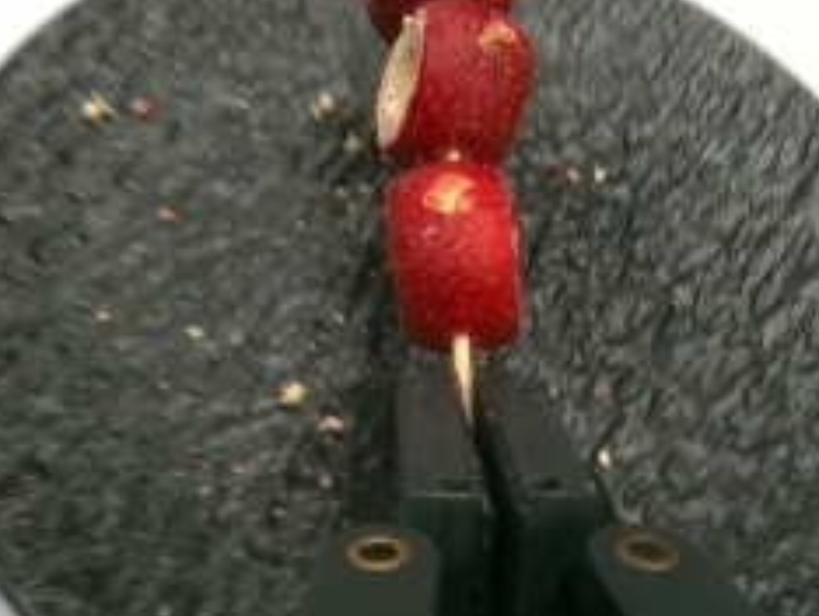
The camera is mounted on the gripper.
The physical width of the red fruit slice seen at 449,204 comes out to 0.018 m.
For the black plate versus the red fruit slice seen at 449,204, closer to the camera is the red fruit slice.
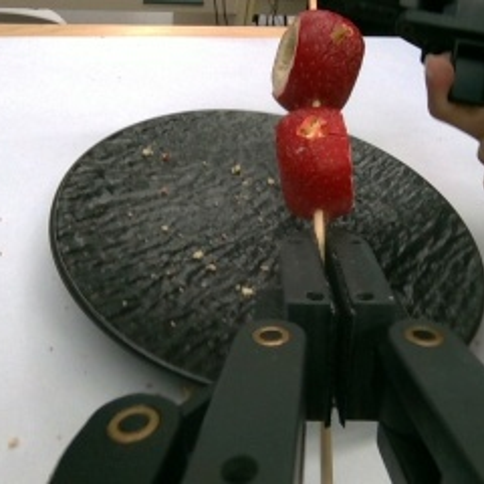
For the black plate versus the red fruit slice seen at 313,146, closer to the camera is the red fruit slice.
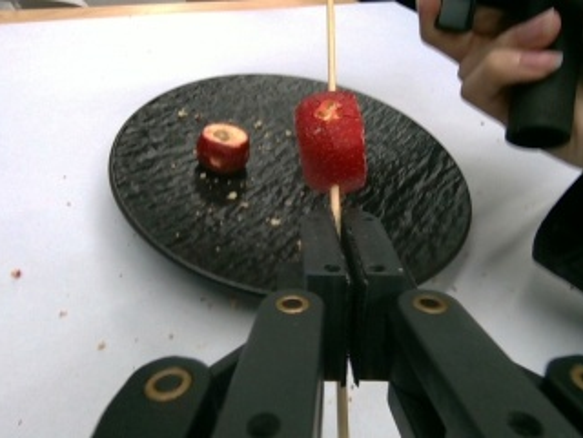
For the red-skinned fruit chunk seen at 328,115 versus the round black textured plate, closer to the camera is the red-skinned fruit chunk.
